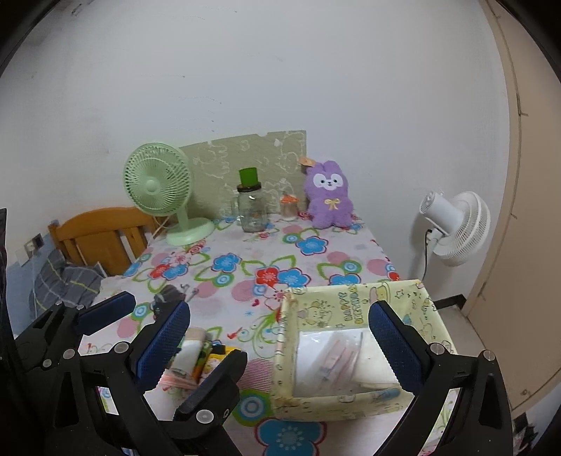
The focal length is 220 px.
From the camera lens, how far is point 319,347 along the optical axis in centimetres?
28.3

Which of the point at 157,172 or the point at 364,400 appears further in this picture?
the point at 157,172

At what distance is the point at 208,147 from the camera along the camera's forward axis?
0.655 meters

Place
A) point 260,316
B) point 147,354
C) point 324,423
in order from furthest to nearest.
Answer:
1. point 260,316
2. point 324,423
3. point 147,354

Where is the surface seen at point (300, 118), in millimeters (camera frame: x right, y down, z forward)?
(68, -387, 608)

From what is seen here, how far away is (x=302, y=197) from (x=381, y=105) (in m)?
0.439

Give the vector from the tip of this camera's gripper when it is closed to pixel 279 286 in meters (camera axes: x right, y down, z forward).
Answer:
(0.000, 0.054, 0.298)

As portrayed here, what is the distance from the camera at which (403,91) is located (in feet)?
1.716

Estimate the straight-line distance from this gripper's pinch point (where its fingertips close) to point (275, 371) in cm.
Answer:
9.9

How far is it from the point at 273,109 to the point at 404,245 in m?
0.741

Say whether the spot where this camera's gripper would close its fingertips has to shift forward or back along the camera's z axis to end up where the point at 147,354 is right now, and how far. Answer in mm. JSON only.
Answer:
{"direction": "back", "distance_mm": 66}

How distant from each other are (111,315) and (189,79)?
745 mm

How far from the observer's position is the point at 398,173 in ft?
2.224

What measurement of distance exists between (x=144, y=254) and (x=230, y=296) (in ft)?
1.251

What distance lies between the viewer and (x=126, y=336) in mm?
316

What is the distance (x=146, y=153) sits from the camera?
1.466ft

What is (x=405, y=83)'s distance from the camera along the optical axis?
50.6 centimetres

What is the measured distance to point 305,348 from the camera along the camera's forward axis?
28.3 centimetres

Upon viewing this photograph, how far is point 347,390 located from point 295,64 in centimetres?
80.3

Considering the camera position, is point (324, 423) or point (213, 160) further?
point (213, 160)

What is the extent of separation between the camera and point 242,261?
51.5 centimetres

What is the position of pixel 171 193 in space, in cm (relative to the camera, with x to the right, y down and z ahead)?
(-28.1, -12.5, 51.0)

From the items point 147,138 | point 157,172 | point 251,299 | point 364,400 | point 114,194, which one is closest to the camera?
point 364,400

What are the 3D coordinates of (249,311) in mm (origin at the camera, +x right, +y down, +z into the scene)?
(-53, 128, 375)

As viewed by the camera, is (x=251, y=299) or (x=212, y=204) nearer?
(x=251, y=299)

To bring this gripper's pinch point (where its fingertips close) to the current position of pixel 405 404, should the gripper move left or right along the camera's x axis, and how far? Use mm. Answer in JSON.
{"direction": "right", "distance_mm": 129}

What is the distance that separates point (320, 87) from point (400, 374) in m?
0.730
